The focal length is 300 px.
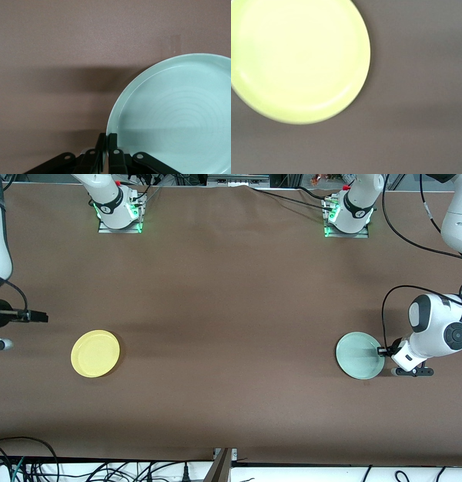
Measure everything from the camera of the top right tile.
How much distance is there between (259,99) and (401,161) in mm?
217

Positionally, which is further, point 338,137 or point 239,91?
point 338,137

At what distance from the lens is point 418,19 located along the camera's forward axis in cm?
37.2

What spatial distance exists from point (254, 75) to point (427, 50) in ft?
0.74

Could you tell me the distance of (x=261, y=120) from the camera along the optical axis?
42.0 centimetres

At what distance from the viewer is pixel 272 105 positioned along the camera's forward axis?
16.03 inches

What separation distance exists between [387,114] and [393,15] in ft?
0.43

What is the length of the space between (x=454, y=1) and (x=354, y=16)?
0.407 feet

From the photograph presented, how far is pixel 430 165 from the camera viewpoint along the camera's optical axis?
0.43 metres

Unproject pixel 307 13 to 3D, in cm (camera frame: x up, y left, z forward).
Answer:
(8.9, 4.7, 37.5)

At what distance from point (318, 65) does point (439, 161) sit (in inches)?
8.72

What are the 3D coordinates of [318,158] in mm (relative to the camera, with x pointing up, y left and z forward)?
(-104, 41, 433)

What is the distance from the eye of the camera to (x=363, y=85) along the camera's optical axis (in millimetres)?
400

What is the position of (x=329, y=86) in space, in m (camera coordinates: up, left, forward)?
(0.001, 0.021, 0.399)

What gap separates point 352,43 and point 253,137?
19.5 centimetres

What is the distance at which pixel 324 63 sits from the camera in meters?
0.39

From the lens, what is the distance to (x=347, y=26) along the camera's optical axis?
0.37 m

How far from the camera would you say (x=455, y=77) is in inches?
15.32

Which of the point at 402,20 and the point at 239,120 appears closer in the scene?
the point at 402,20

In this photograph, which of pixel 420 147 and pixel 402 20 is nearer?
pixel 402 20

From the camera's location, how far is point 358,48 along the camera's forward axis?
14.90 inches
